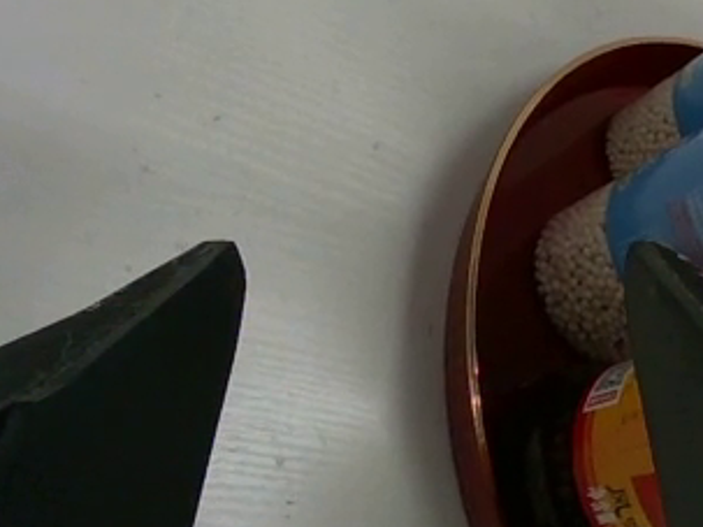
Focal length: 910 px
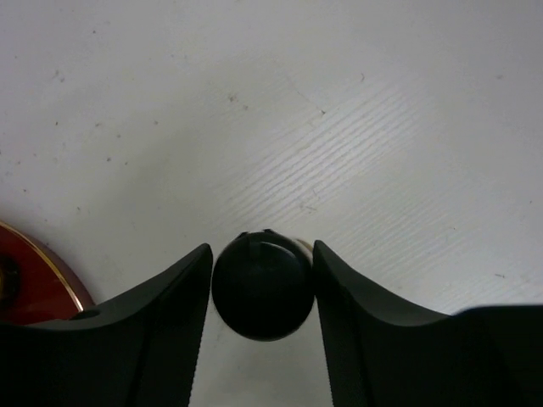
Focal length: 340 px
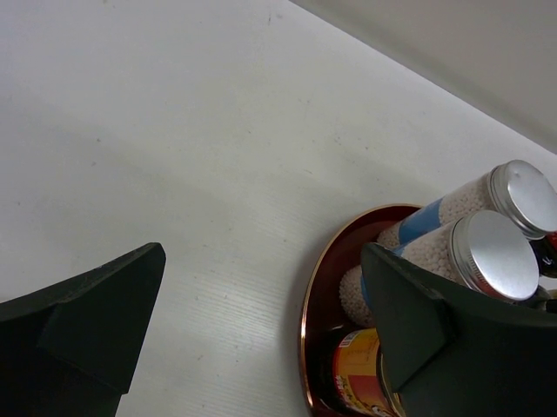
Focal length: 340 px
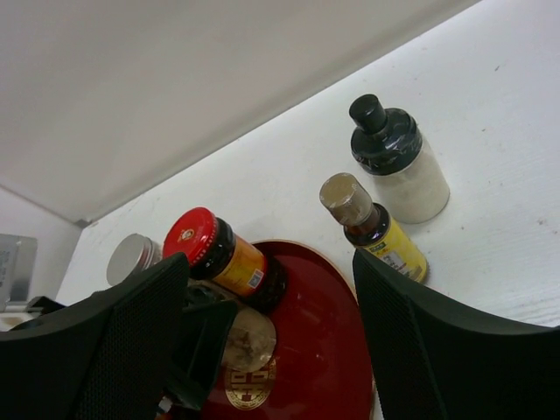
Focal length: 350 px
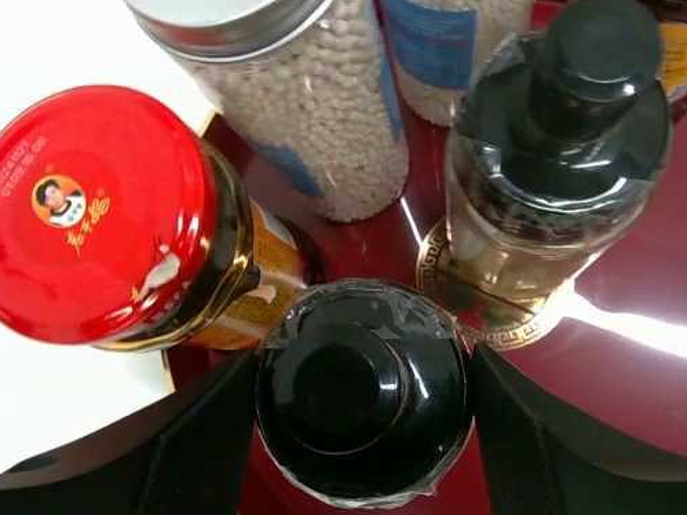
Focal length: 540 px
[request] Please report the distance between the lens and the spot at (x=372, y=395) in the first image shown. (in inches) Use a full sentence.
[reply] The spot at (x=372, y=395) in the first image shown has a depth from the camera of 10.6in.
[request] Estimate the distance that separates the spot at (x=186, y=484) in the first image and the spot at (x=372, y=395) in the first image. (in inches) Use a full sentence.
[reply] The estimated distance from the spot at (x=372, y=395) in the first image to the spot at (x=186, y=484) in the first image is 5.6in.
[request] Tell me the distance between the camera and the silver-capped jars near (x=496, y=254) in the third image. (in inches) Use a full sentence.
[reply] Seen from the camera, the silver-capped jars near (x=496, y=254) in the third image lies at a depth of 7.9in.
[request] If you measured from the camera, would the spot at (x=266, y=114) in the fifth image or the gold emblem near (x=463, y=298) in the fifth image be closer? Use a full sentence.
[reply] Checking the spot at (x=266, y=114) in the fifth image against the gold emblem near (x=463, y=298) in the fifth image, the one with less depth is the spot at (x=266, y=114) in the fifth image.
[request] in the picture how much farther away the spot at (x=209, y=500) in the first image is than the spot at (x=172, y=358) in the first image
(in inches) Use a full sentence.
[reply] From the camera, the spot at (x=209, y=500) in the first image is more distant than the spot at (x=172, y=358) in the first image by 4.6in.
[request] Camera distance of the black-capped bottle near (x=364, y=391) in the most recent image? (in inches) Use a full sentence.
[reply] The camera sees the black-capped bottle near (x=364, y=391) in the most recent image at a depth of 4.3in.
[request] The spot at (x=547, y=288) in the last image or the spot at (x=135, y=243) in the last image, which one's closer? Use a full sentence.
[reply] In the comparison between the spot at (x=135, y=243) in the last image and the spot at (x=547, y=288) in the last image, the closer to the camera is the spot at (x=135, y=243) in the last image.
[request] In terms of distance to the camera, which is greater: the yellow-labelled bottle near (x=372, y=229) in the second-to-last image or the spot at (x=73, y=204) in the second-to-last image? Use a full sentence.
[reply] For the yellow-labelled bottle near (x=372, y=229) in the second-to-last image versus the spot at (x=73, y=204) in the second-to-last image, the deeper object is the spot at (x=73, y=204) in the second-to-last image.
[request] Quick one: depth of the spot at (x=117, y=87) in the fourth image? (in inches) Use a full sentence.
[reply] The spot at (x=117, y=87) in the fourth image lies at roughly 23.0in from the camera.
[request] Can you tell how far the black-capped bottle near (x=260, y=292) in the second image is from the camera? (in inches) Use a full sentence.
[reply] Seen from the camera, the black-capped bottle near (x=260, y=292) in the second image lies at a depth of 4.8in.
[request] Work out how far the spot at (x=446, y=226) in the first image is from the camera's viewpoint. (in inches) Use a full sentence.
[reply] The camera sees the spot at (x=446, y=226) in the first image at a depth of 11.9in.
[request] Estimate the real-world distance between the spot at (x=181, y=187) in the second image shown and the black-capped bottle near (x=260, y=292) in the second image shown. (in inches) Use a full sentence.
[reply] The direct distance between the spot at (x=181, y=187) in the second image shown and the black-capped bottle near (x=260, y=292) in the second image shown works out to 5.7in.
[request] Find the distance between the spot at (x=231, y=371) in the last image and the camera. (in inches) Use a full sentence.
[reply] The distance between the lens and the spot at (x=231, y=371) in the last image is 5.0in.
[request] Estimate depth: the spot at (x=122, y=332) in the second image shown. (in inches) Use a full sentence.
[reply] The camera is separated from the spot at (x=122, y=332) in the second image shown by 2.5in.
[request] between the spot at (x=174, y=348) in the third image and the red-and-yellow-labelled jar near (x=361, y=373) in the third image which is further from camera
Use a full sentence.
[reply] Between the spot at (x=174, y=348) in the third image and the red-and-yellow-labelled jar near (x=361, y=373) in the third image, the object deeper in the scene is the spot at (x=174, y=348) in the third image.
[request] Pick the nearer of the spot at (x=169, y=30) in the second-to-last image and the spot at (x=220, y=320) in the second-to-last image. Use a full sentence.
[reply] Checking the spot at (x=169, y=30) in the second-to-last image against the spot at (x=220, y=320) in the second-to-last image, the one with less depth is the spot at (x=220, y=320) in the second-to-last image.
